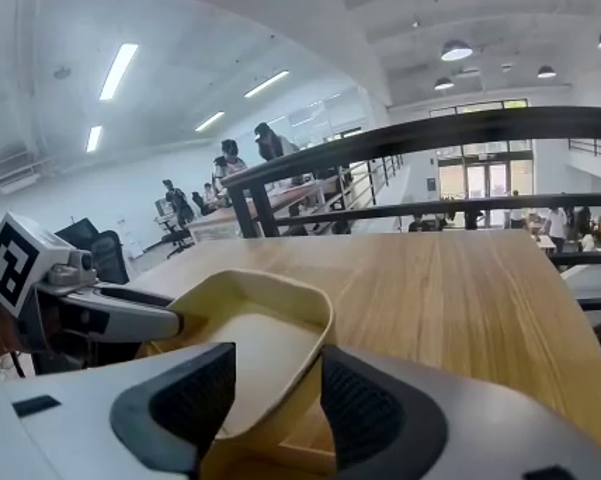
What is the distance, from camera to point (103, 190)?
398.6cm

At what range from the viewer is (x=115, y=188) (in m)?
4.246

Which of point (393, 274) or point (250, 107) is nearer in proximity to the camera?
point (393, 274)

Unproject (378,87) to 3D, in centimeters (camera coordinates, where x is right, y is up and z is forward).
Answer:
(209.5, 393.8, 472.6)

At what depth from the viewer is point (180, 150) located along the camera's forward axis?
18.452ft

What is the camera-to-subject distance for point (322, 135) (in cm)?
519.9

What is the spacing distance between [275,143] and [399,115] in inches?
241.28

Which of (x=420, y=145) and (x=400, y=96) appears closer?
(x=420, y=145)

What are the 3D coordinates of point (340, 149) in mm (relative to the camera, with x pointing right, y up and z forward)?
(123, 272, 610)

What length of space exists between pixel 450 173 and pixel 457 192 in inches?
27.33

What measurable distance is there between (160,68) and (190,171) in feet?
11.064

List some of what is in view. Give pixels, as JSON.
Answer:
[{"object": "container", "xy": [256, 334]}]

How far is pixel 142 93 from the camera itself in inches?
125.92

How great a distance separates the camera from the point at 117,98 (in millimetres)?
2883

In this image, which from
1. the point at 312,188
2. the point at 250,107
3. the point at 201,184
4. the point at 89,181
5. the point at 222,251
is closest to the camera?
the point at 222,251

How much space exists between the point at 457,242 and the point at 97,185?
6535 millimetres

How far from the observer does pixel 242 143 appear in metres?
5.955

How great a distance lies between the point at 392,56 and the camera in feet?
14.406
